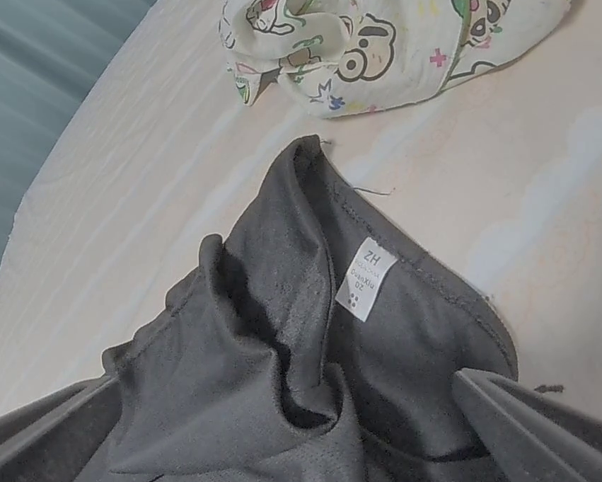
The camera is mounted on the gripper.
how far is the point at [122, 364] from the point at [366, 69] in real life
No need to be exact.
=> 23 centimeters
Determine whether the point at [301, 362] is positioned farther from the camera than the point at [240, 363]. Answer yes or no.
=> no
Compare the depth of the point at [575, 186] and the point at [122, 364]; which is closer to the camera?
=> the point at [575, 186]
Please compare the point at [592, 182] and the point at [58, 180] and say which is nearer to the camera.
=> the point at [592, 182]
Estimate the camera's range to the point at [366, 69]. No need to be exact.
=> 16 centimeters
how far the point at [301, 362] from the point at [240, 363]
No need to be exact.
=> 3 centimeters
